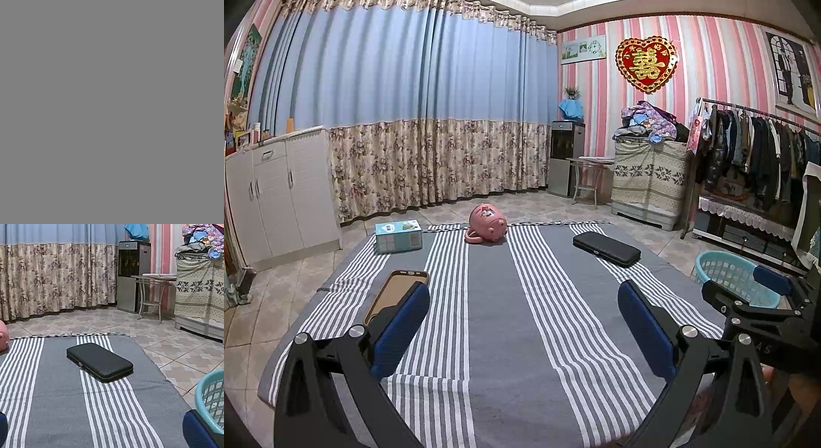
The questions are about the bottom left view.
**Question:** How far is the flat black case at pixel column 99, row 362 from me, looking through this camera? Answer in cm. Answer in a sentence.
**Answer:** From where the picture was taken, the flat black case at pixel column 99, row 362 is about 42 cm away.

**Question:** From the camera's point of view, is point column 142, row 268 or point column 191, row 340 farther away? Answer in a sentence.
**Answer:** Between point column 142, row 268 and point column 191, row 340, the one that lies farther from the camera is point column 142, row 268.

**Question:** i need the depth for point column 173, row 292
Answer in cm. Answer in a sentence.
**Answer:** In camera coordinates, point column 173, row 292 has a depth of 261 cm.

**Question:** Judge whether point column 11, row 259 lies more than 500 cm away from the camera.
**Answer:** Nope

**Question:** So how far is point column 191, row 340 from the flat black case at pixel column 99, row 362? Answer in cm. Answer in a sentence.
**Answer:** Point column 191, row 340 and the flat black case at pixel column 99, row 362 are 179 cm apart.

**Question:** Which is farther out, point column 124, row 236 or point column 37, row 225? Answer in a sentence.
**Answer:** Of point column 124, row 236 and point column 37, row 225, the more distant from the viewpoint is point column 124, row 236.

